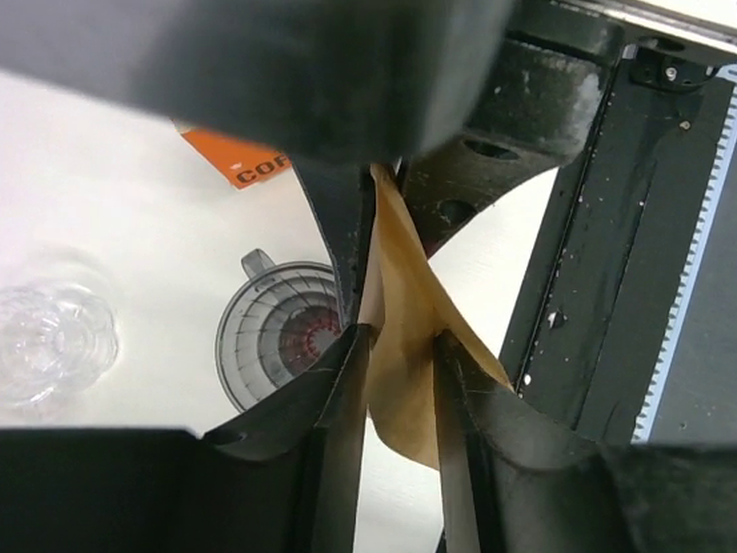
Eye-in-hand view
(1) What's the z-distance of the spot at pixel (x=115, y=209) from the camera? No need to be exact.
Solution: 0.55 m
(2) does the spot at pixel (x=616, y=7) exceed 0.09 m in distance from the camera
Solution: no
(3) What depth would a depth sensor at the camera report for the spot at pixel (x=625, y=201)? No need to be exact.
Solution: 0.50 m
